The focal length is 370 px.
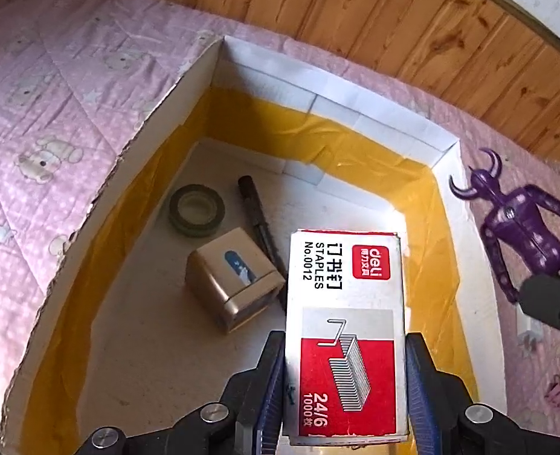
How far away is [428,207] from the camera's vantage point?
311mm

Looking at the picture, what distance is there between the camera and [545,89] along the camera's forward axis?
51.0 centimetres

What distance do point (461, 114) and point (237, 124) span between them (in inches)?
17.61

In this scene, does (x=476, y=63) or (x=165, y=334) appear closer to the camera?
(x=165, y=334)

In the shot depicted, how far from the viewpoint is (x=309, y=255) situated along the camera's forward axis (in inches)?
4.78

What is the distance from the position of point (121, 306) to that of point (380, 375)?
0.678 feet

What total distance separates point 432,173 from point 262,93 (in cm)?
16.8

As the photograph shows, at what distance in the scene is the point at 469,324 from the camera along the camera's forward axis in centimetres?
21.0

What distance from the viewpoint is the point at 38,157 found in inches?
11.65

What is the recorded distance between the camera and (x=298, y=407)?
9.8 cm

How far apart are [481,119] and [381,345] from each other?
0.646 meters

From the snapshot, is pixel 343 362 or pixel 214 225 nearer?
pixel 343 362

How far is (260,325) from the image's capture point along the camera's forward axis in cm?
27.4

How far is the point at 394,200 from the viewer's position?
362 mm

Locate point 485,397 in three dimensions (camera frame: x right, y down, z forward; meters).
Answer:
(0.112, 0.096, 0.169)

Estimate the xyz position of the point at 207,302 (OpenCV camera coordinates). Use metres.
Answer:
(-0.051, 0.051, 0.252)

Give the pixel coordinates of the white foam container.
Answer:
[475,329]

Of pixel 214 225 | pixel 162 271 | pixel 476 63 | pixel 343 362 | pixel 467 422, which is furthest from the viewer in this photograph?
pixel 476 63
